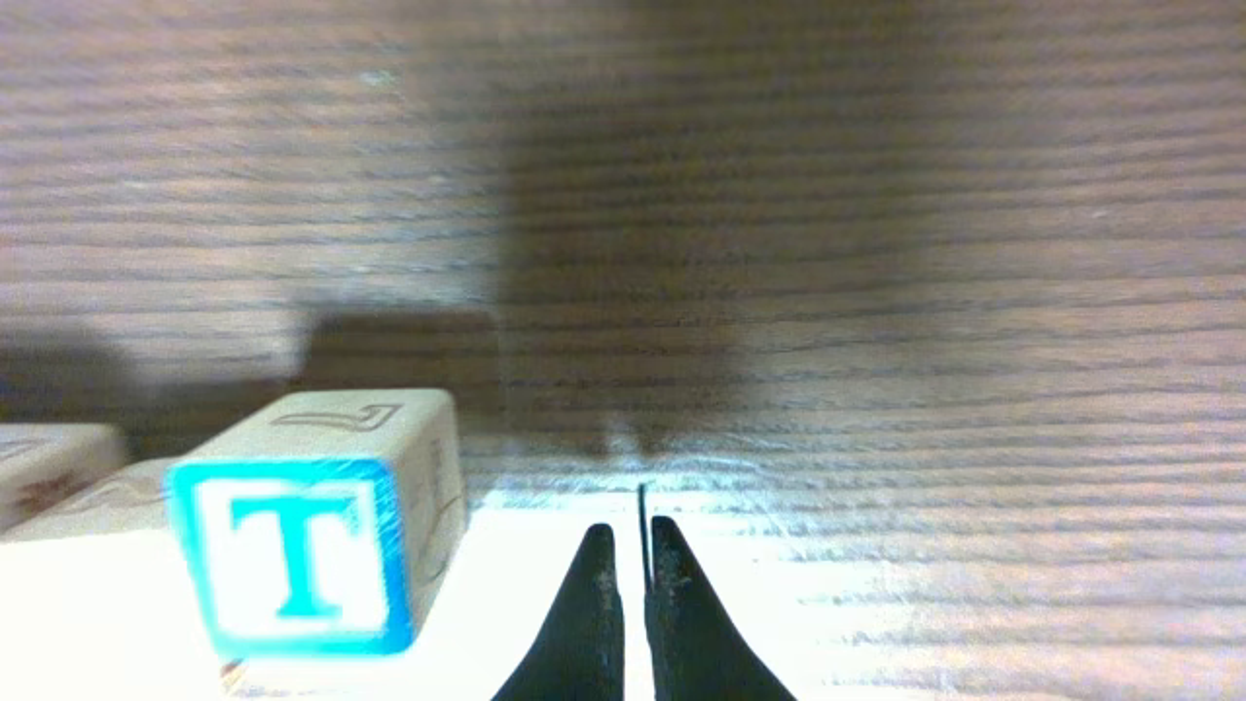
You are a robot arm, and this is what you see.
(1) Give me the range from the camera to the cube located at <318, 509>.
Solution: 8.2 cm.
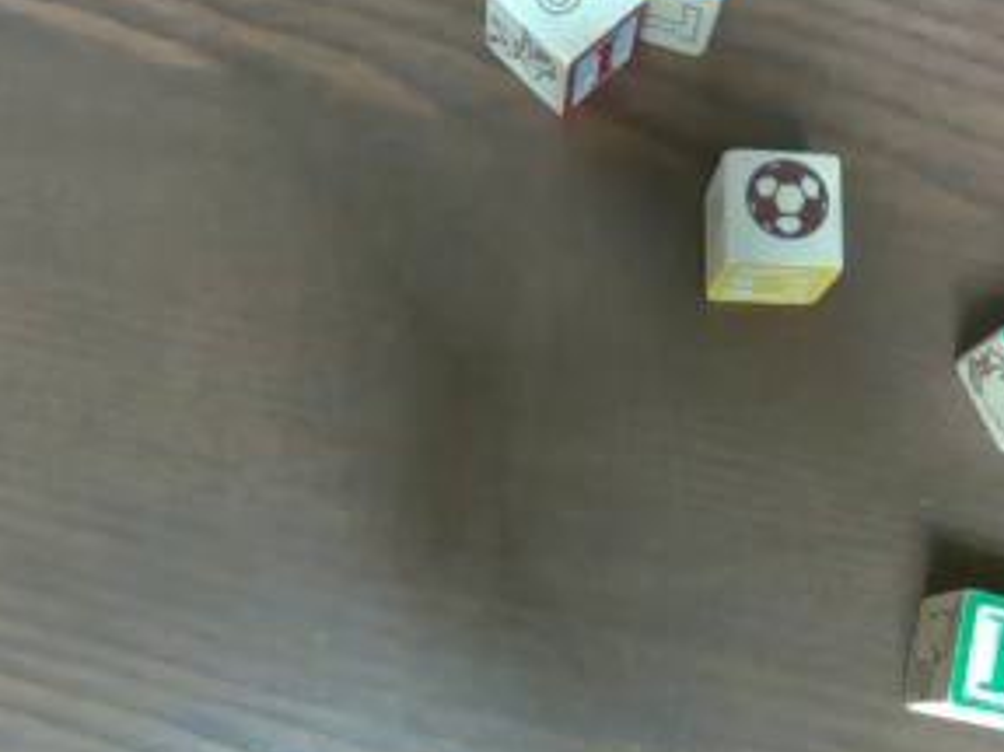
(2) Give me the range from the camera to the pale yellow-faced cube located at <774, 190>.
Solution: 28.4 cm.
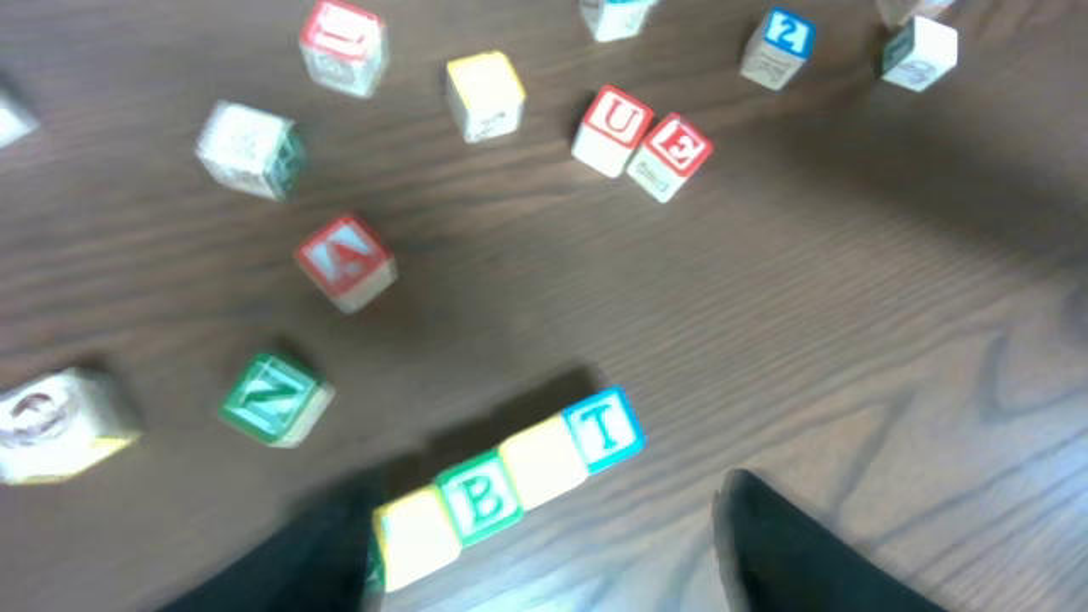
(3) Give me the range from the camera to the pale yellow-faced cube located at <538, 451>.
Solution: 23.8 cm.
